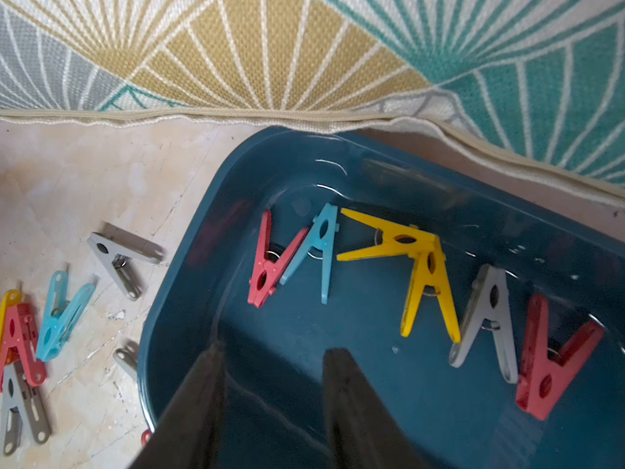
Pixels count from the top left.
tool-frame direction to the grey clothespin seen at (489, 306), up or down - down
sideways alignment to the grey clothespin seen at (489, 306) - 12.0 centimeters to the right
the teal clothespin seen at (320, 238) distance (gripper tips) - 11.7 centimeters
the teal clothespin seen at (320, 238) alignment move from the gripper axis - 3.0 centimeters to the right and 2.9 centimeters down
